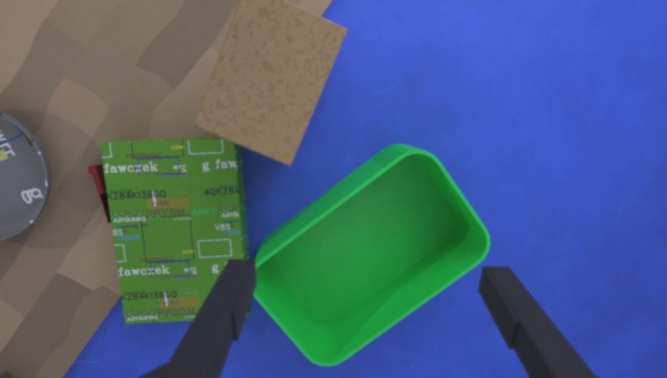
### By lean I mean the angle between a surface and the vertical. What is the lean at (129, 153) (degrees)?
90°.

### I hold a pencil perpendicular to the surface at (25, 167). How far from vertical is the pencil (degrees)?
0°.

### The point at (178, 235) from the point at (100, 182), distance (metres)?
0.069 m.

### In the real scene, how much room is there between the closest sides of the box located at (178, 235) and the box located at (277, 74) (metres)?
0.009 m.

